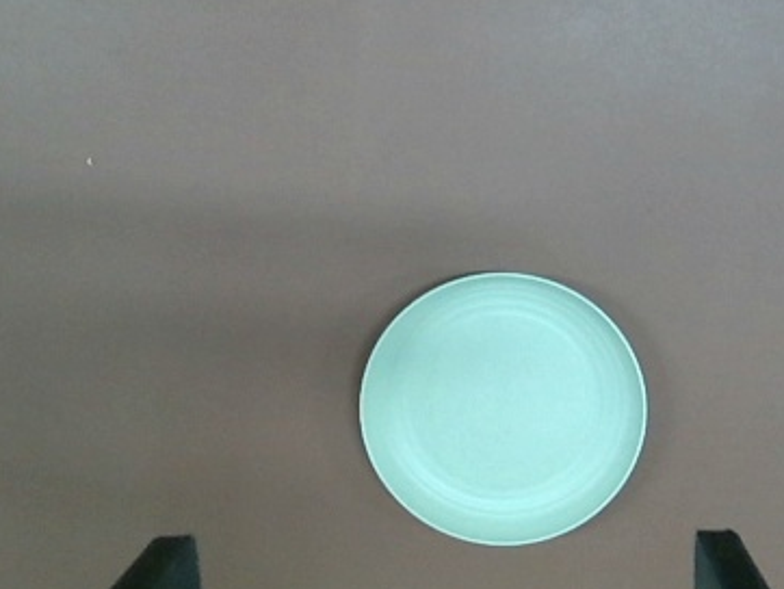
distance from camera to the pale green plate near column 505, row 395 (inches)	26
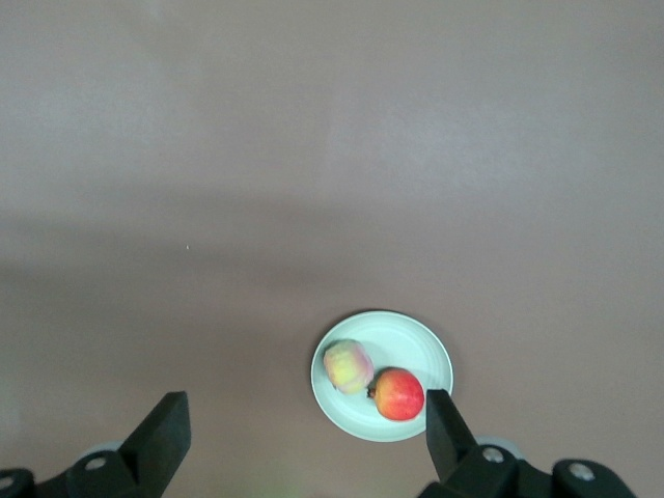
distance from camera to the pale green plate near column 395, row 339 (inches)	25
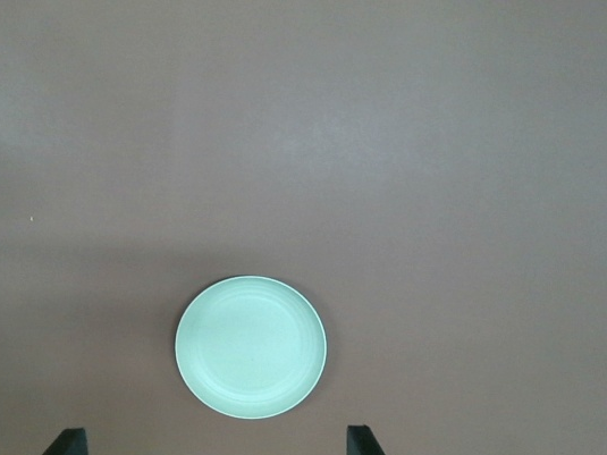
distance from camera to the green plate near column 250, row 335 (inches)	26
